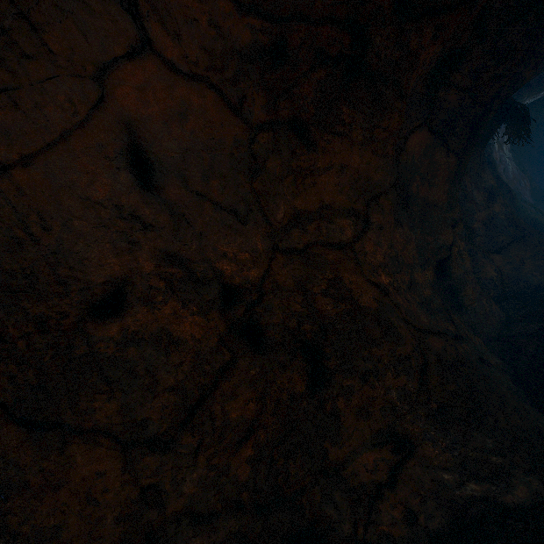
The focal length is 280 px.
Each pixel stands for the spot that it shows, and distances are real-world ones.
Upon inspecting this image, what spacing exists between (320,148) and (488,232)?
649cm

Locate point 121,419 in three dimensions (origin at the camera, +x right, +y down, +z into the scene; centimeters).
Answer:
(-102, 100, 192)

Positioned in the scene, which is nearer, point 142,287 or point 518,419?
point 142,287

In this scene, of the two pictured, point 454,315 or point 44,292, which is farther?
point 454,315

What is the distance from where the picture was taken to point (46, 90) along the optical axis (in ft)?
5.39

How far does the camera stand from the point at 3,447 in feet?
5.69

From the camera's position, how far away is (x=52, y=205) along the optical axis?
182cm

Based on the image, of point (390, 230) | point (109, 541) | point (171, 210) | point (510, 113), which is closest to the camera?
point (109, 541)

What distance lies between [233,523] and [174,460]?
2.21ft

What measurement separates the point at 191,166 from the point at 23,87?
112 centimetres

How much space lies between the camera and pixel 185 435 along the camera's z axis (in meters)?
2.05

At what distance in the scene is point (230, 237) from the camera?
284 centimetres

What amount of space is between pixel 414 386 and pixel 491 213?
674 cm

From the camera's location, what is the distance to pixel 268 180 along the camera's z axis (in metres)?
3.05

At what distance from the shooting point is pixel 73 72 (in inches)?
67.4

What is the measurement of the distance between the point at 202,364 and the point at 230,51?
8.48 feet

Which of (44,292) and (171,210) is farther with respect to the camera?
(171,210)

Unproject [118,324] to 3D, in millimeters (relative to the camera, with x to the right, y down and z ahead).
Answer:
(-1097, 372, 2018)

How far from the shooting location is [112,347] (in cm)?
197

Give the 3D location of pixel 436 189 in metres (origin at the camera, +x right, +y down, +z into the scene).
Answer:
(2.97, -1.49, 5.06)

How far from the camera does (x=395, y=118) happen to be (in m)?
3.18

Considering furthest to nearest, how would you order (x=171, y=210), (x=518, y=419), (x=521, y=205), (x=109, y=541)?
(x=521, y=205)
(x=518, y=419)
(x=171, y=210)
(x=109, y=541)

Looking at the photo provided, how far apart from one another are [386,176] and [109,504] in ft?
13.9
